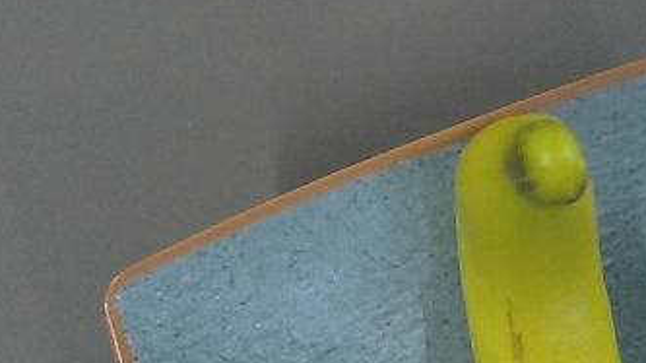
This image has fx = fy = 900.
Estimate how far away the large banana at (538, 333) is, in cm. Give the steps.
Physical size ≈ 3.6 cm
Opposite edges: (474, 347), (611, 319)
Size in the image = √((611 - 474)² + (347 - 319)²) = 140 px
Distance = focal length × physical size / size in the image = 900 × 3.6 / 140 = 23.1 cm
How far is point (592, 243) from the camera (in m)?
0.23
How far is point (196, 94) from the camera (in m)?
0.31
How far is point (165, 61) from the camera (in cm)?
31.1
